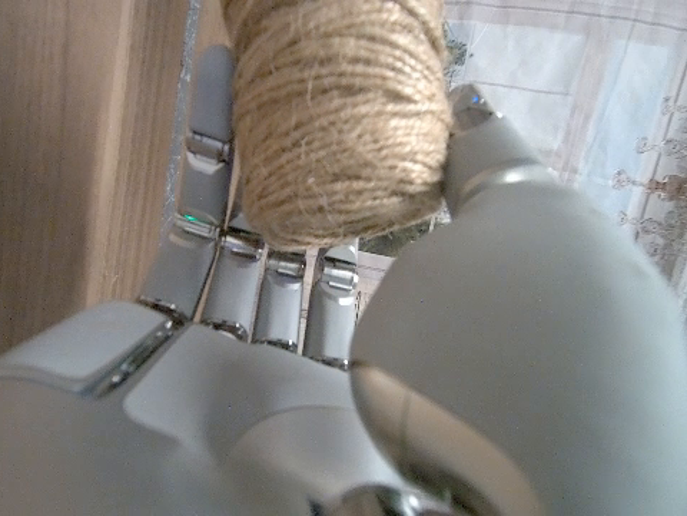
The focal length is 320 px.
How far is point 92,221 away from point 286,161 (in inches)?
8.32

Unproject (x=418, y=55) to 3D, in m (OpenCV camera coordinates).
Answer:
(0.018, -0.046, 0.083)

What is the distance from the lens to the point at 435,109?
0.281 ft

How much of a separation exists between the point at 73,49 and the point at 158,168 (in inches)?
4.27

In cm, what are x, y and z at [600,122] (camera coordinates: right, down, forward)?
(36.8, -18.1, 51.8)

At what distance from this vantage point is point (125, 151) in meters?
0.232

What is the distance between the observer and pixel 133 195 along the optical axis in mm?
249

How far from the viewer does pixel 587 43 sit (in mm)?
506

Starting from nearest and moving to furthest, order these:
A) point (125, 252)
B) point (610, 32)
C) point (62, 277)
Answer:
1. point (62, 277)
2. point (125, 252)
3. point (610, 32)

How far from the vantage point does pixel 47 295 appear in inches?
7.18

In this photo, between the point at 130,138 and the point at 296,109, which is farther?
the point at 130,138

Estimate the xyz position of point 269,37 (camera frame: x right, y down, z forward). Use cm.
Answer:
(-1.9, -5.0, 7.9)

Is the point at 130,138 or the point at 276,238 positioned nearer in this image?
the point at 276,238

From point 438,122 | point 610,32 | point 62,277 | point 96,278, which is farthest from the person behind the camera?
point 610,32

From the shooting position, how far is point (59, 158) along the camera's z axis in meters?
0.177

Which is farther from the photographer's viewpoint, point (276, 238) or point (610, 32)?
point (610, 32)

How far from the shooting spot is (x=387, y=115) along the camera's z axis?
0.079 metres

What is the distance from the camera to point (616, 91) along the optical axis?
20.22 inches

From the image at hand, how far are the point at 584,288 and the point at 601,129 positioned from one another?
603 mm

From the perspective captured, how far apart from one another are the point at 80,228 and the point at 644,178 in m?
0.703

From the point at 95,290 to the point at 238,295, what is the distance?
19.1 centimetres

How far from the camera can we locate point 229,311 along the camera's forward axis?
4.14 inches

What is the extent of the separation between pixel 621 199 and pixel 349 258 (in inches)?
22.83
